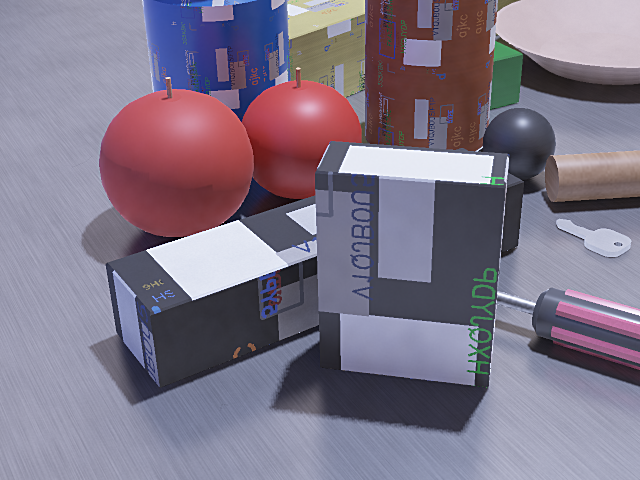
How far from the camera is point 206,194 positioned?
464 mm

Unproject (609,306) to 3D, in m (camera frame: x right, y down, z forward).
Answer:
(0.119, 0.027, 0.400)

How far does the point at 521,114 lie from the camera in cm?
52.6

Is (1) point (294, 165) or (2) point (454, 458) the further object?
(1) point (294, 165)

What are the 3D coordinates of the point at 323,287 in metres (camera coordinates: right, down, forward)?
(0.001, 0.019, 0.384)

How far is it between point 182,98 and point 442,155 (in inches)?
6.31

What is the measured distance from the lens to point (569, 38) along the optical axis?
73.0 centimetres

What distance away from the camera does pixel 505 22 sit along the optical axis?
28.09 inches

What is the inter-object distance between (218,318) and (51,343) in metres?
0.082

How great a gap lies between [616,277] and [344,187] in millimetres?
169

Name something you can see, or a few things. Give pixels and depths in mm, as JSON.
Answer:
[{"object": "box", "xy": [409, 260], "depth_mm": 369}]

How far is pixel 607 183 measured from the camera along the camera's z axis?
0.508 meters

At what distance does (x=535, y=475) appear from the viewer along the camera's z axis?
0.350m

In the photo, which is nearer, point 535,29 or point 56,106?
point 56,106

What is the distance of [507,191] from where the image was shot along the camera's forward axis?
0.461 meters

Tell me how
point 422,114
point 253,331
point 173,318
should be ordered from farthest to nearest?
point 422,114 → point 253,331 → point 173,318

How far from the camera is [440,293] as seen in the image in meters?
0.373

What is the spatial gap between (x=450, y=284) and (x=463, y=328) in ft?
0.068
